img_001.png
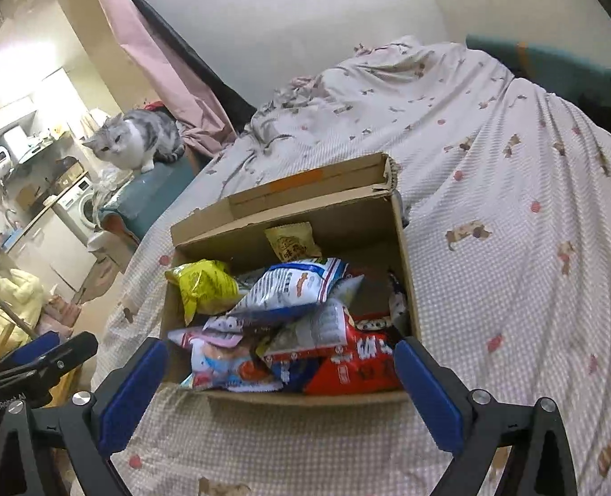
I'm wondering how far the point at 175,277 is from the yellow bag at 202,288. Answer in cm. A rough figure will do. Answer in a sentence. The segment joining the yellow bag at 202,288 and the point at 175,277 has a length of 5 centimeters.
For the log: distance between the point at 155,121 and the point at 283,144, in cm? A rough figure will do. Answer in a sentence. The point at 155,121 and the point at 283,144 sit about 39 centimeters from each other.
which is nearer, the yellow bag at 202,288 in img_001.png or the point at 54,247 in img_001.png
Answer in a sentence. Measured from the camera, the closer of the yellow bag at 202,288 in img_001.png and the point at 54,247 in img_001.png is the yellow bag at 202,288 in img_001.png.
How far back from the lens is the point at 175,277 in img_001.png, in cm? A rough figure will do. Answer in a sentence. The estimated depth of the point at 175,277 in img_001.png from the camera is 30 centimeters.
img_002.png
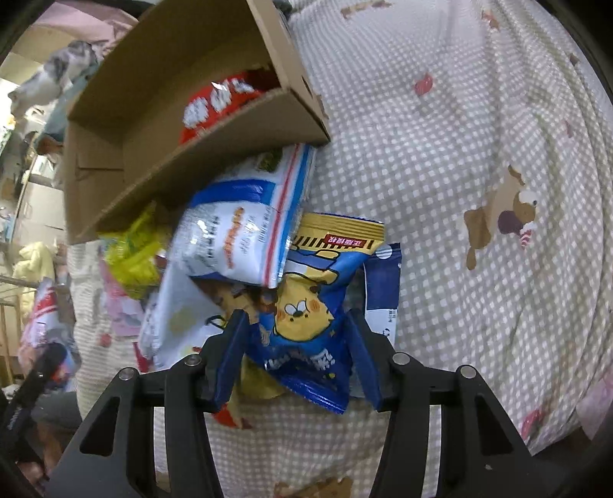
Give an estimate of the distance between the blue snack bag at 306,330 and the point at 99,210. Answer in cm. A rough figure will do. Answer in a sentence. In the real scene, the blue snack bag at 306,330 and the point at 99,210 are separated by 29 centimeters, point to point.
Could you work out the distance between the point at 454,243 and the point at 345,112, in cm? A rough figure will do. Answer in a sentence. Measured point to point, the point at 454,243 and the point at 345,112 are 12 centimeters apart.
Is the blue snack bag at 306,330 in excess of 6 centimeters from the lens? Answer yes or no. Yes.
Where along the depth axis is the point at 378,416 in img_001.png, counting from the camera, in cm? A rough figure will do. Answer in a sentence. Along the camera's viewing axis, the point at 378,416 in img_001.png is 23 centimeters out.
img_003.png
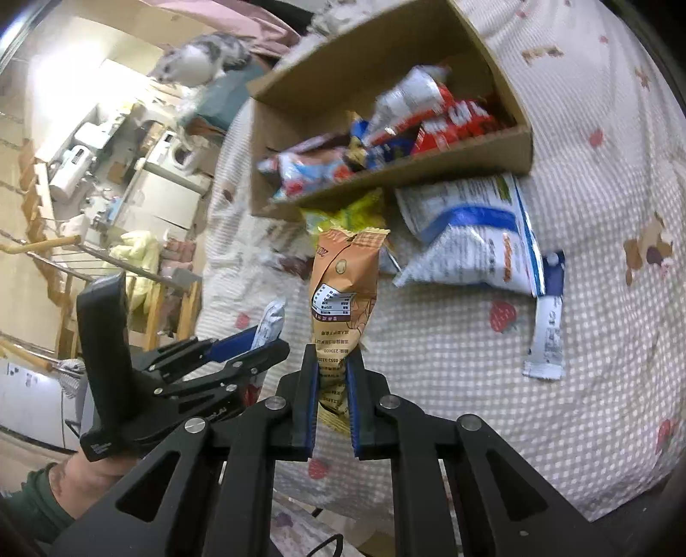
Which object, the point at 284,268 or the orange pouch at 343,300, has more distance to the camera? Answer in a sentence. Of the point at 284,268 and the orange pouch at 343,300, the one sitting further away is the point at 284,268.
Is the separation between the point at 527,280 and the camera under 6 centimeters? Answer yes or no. No.
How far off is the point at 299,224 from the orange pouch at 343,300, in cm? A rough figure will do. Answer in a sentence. A string stretched from the orange pouch at 343,300 to the point at 299,224 would measure 25 centimeters.
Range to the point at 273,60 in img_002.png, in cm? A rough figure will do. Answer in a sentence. In camera coordinates, the point at 273,60 in img_002.png has a depth of 8 centimeters.
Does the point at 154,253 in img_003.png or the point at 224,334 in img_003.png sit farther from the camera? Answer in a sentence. Comparing the point at 154,253 in img_003.png with the point at 224,334 in img_003.png, the object at greater depth is the point at 154,253 in img_003.png.
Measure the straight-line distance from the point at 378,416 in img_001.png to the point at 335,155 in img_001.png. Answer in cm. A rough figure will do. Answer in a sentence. The real-world distance between the point at 378,416 in img_001.png and the point at 335,155 in img_001.png is approximately 58 centimeters.
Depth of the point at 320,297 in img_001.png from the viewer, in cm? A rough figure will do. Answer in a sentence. From where the picture was taken, the point at 320,297 in img_001.png is about 22 centimeters away.
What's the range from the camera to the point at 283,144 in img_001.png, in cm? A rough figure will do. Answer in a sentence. By my estimate, the point at 283,144 in img_001.png is 81 centimeters from the camera.
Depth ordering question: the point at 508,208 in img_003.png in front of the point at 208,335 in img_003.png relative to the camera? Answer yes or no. Yes.
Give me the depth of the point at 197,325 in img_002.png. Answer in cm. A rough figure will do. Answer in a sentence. The point at 197,325 in img_002.png has a depth from the camera of 13 centimeters.
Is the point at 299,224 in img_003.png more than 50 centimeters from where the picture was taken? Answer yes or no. No.
